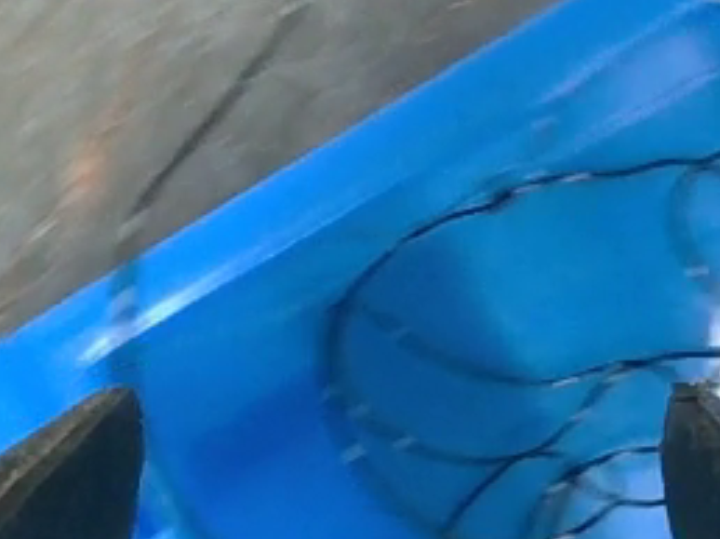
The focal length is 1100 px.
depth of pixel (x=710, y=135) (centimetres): 26.2
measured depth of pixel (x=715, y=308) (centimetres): 26.6
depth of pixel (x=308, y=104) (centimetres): 28.9
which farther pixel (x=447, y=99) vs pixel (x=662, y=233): pixel (x=662, y=233)
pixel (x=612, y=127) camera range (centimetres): 26.7
